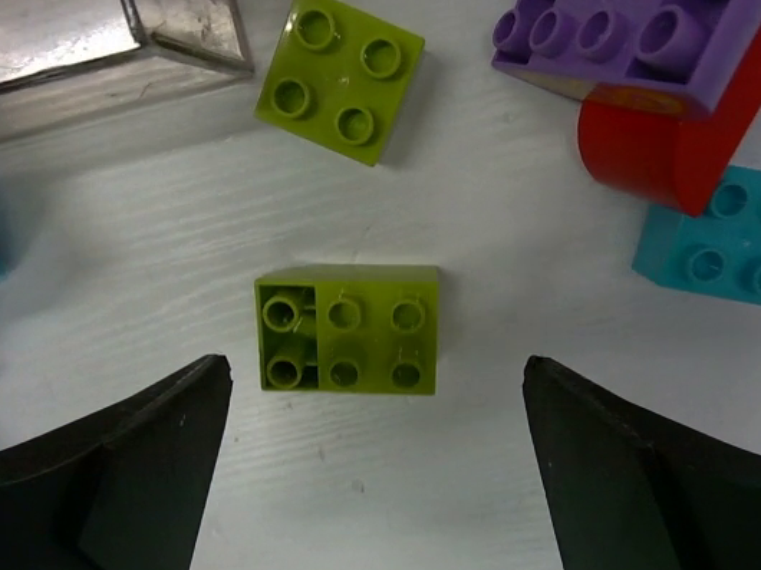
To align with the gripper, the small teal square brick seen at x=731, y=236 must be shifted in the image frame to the left.
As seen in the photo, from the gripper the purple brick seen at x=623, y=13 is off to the right.
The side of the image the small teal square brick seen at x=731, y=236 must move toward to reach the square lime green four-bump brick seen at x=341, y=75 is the left.
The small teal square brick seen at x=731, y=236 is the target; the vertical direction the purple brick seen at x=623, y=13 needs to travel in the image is down.
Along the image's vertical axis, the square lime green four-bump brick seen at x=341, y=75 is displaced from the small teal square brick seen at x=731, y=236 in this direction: up.
